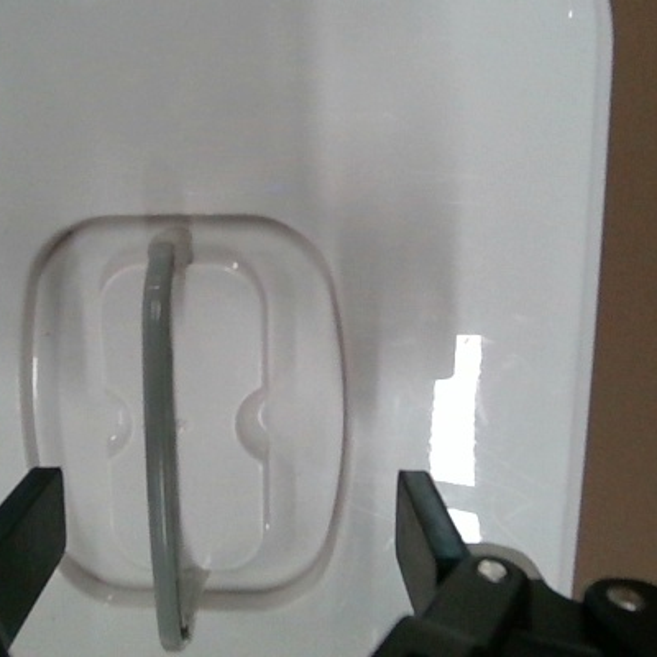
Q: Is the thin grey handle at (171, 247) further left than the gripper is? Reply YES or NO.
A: YES
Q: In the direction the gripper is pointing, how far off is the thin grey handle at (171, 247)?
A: 1.0 centimetres
